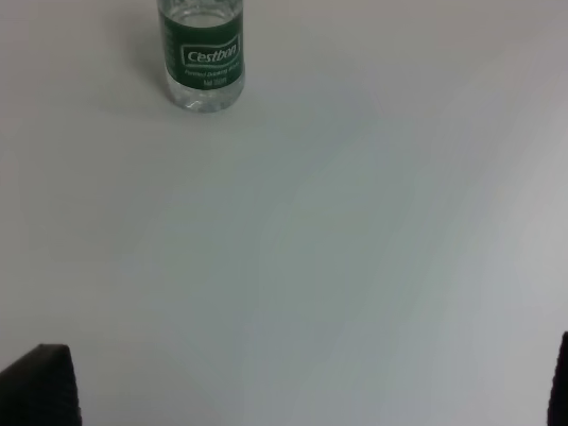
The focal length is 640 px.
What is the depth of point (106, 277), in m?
0.368
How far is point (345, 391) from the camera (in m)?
0.337
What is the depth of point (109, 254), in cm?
37.8
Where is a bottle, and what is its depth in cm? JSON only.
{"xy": [200, 13], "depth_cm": 39.4}
